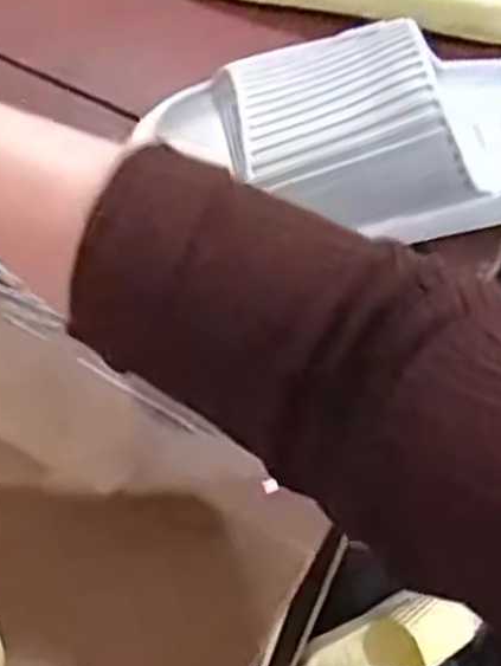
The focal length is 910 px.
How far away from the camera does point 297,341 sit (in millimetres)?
291

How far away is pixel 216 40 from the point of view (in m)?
0.491

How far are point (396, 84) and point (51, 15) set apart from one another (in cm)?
21.2

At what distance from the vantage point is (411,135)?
1.250 feet

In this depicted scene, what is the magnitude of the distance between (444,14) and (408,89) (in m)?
0.145

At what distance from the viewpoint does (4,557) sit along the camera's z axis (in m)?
0.377

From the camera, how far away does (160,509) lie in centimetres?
40.0

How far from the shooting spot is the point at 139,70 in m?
0.477

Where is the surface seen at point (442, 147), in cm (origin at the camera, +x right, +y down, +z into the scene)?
(7.7, -7.4, 38.3)

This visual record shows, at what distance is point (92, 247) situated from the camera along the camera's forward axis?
303mm

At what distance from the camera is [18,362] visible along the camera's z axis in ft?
1.465

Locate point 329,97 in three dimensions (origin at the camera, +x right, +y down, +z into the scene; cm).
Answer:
(3.3, -9.6, 39.3)

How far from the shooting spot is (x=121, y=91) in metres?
0.469

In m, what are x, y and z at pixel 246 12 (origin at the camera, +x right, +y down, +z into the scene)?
(-0.002, -0.168, 0.508)

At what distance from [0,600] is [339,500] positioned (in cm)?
15.4
